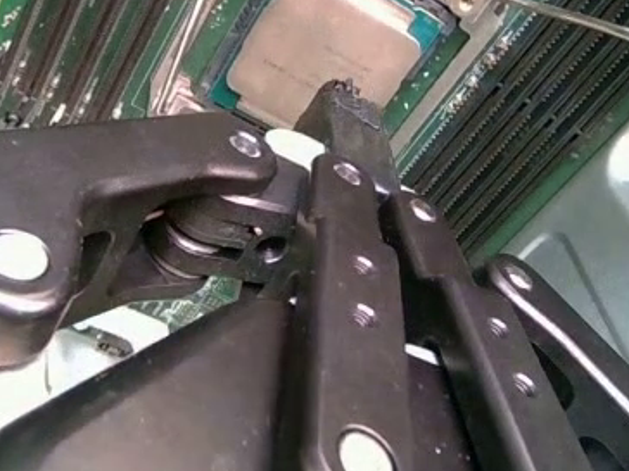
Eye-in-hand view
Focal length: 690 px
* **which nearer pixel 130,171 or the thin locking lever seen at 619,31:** pixel 130,171
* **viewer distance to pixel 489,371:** 0.090 m
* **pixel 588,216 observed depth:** 0.209 m
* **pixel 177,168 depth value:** 0.098 m
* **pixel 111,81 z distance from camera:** 0.192 m
